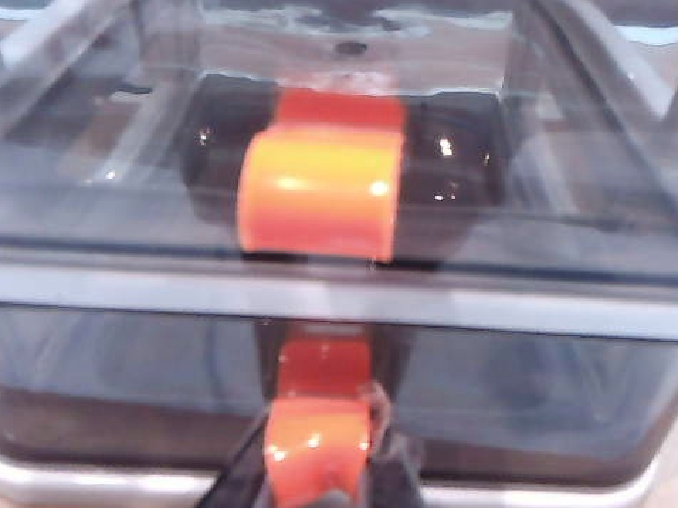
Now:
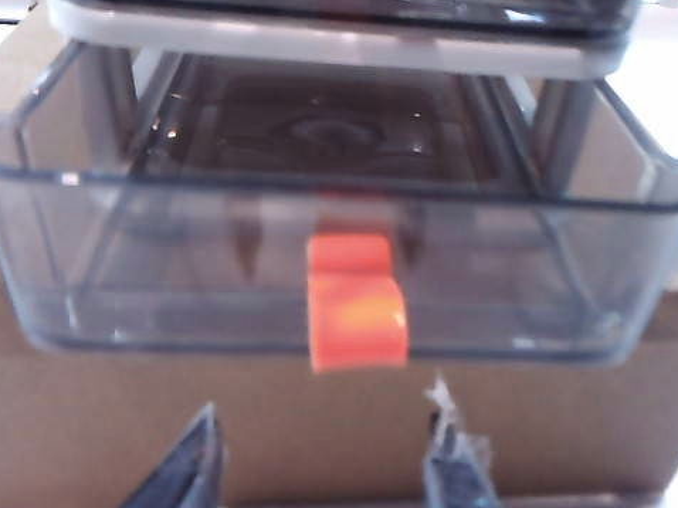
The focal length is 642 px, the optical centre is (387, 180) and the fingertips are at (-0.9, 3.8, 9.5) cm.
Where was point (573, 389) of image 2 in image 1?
out of view
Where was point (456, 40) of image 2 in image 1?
[480, 284]
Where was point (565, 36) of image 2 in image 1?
[653, 285]
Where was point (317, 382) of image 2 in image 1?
out of view
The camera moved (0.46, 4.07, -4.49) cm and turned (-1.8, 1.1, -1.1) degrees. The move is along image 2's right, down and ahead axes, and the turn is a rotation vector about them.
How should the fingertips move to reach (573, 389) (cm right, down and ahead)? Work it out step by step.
Match in image 1: out of view, so can't triangulate
Estimated depth ≈ 18.9 cm
Right of the camera = (x - centre x) × depth / focal length = (573 - 387) × 18.9 / 642 = 5.5 cm
Down from the camera = (y - centre y) × depth / focal length = (389 - 180) × 18.9 / 642 = 6.2 cm
Offset = (right, down, depth) - fingertips = (5.5, 6.2, 18.9) - (-0.9, 3.8, 9.5) = (6.4, 2.4, 9.4) cm
Is that point where the fingertips would close? no
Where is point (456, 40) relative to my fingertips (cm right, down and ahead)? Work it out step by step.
Match in image 1: (480, 284)
Lens distortion: small
With the camera's turn undone = (480, 284) rotated by (1.8, -1.1, 1.1) degrees = (465, 265)
Disparity in y = 265 - 40 = 225 px
Pixels from centre = 265 - 180 = 85 px
Depth = (focal length × move down - pixels from centre × move ahead) / disparity = (642 × 4.07 - 85 × (-4.49)) / 225 = (2612.94 - (-381.65)) / 225 = 2994.59 / 225 = 13.3 cm
Right of the camera = (x - centre x) × depth / focal length = (456 - 387) × 13.3 / 642 = 1.4 cm
Down from the camera = (y - centre y) × depth / focal length = (40 - 180) × 13.3 / 642 = -2.9 cm
Offset = (right, down, depth) - fingertips = (1.4, -2.9, 13.3) - (-0.9, 3.8, 9.5) = (2.3, -6.7, 3.8) cm
Is that point where the fingertips would close? no
